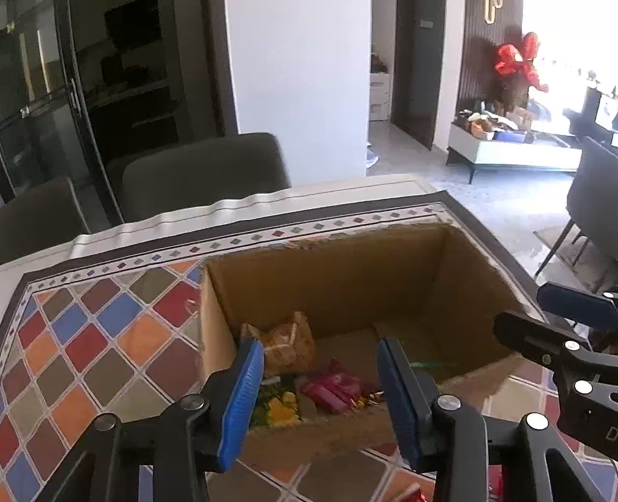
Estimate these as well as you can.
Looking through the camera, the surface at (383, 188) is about 0.631 meters away.
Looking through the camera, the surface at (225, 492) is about 0.218 meters away.
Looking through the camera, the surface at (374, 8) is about 2.785 meters away.
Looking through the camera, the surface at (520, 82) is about 1.824 meters away.
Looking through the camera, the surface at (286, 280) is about 0.273 meters away.
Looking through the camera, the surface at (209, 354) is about 0.187 meters away.
